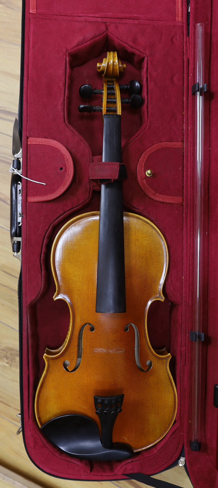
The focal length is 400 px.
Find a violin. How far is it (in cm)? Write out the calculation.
Position in the image: (108, 312)
Edge pixels: (105, 459), (114, 52)
Apparent span = √((114 − 105)² + (459 − 52)²) = 407 px
True span ≈ 58.3 cm
Depth = focal length × true span ÷ apparent span = 400 × 58.3 ÷ 407 = 57.3 cm
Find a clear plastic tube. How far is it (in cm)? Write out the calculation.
Position in the image: (199, 234)
Edge pixels: (196, 448), (199, 26)
Apparent span = √((199 − 196)² + (448 − 26)²) = 422 px
True span ≈ 64.2 cm
Depth = focal length × true span ÷ apparent span = 400 × 64.2 ÷ 422 = 60.9 cm
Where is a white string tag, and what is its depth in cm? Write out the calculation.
Position in the image: (22, 176)
Edge pixels: (9, 169), (45, 184)
Apparent span = √((45 − 9)² + (184 − 169)²) = 39 px
True span ≈ 5.8 cm
Depth = focal length × true span ÷ apparent span = 400 × 5.8 ÷ 39 = 59.5 cm
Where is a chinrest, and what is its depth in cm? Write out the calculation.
Position in the image: (83, 439)
Edge pixels: (45, 423), (130, 457)
Apparent span = √((130 − 45)² + (457 − 423)²) = 92 px
True span ≈ 13.2 cm
Depth = focal length × true span ÷ apparent span = 400 × 13.2 ÷ 92 = 57.4 cm
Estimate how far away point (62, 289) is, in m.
0.578
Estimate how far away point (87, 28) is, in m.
0.616
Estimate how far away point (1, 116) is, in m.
0.721
